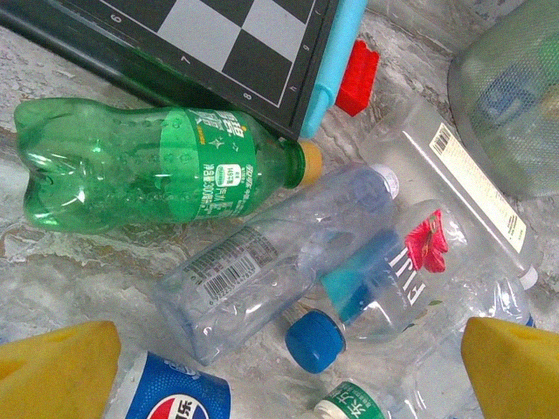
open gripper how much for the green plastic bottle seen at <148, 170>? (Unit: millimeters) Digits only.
56
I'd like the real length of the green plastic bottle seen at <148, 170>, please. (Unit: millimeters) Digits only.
153
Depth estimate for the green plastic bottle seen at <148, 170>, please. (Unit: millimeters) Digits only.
150
